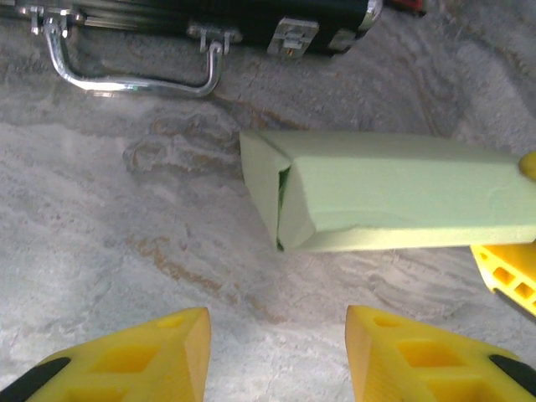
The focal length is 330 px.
Operator: To reach the box at (402, 197), how far do I go left or right, up or down, forward or back? Answer in cm.
Robot: 5.0 cm right, 1.7 cm up and 5.1 cm forward
Operator: Is the black case at (208, 12) less than 13 cm away from the gripper tips or not?
Robot: no
